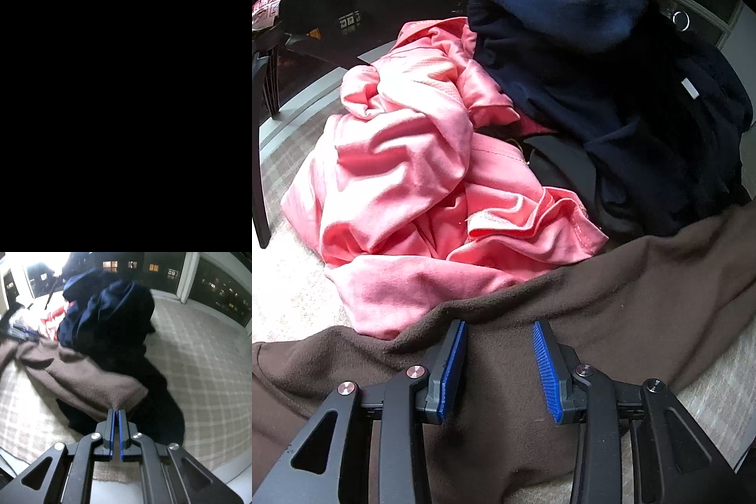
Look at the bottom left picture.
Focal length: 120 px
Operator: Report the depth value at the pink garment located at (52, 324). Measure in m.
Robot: 0.305 m
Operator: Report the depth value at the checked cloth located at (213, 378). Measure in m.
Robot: 0.279 m
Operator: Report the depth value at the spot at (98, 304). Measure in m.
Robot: 0.192 m
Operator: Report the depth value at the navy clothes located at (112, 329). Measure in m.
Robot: 0.206 m
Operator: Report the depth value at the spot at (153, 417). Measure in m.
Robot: 0.208 m
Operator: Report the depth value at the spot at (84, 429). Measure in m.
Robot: 0.187 m
